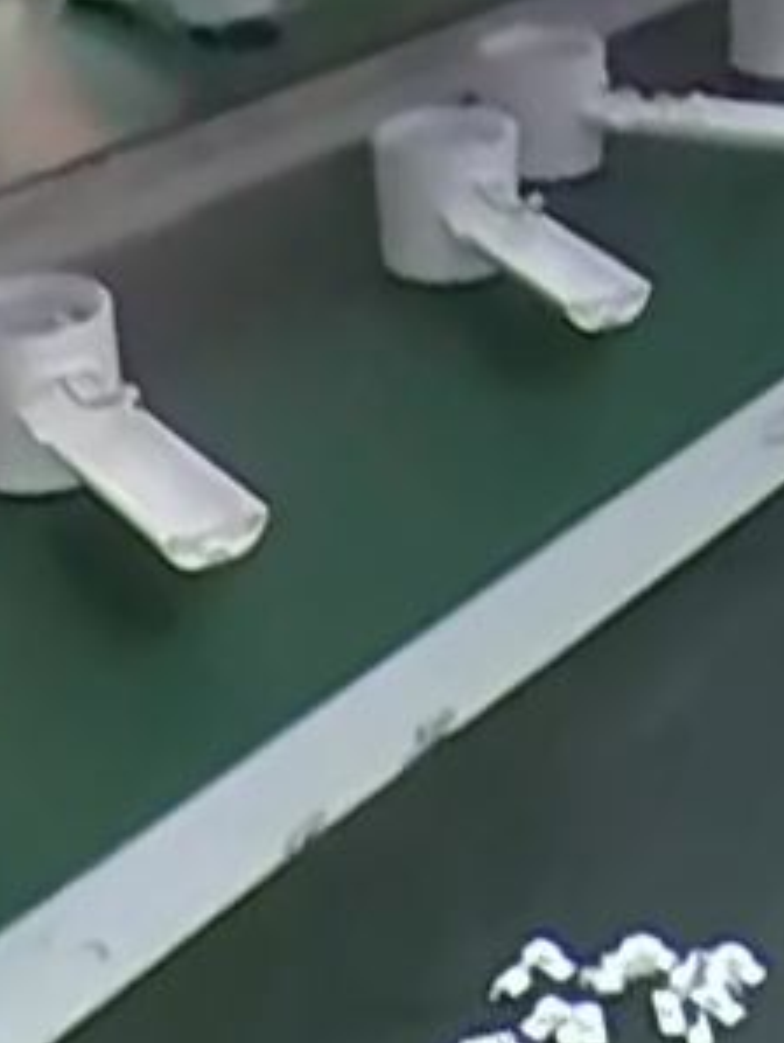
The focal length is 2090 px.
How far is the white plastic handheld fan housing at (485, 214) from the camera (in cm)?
79.8
